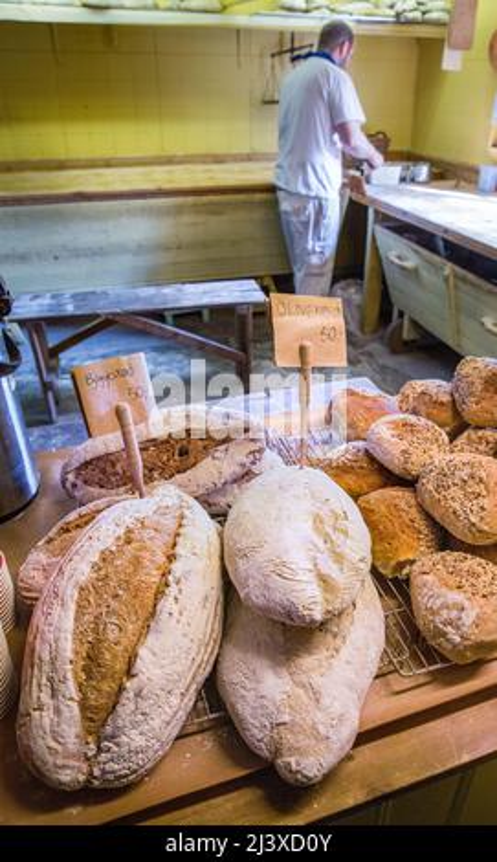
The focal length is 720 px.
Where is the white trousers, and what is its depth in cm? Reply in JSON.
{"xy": [310, 239], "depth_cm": 449.0}
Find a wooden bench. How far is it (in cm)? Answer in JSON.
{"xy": [136, 318], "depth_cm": 366.6}
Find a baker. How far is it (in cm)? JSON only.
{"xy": [316, 153], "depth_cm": 423.7}
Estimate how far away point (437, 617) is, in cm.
157.3
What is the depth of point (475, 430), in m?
1.824
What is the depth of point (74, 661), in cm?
147.0
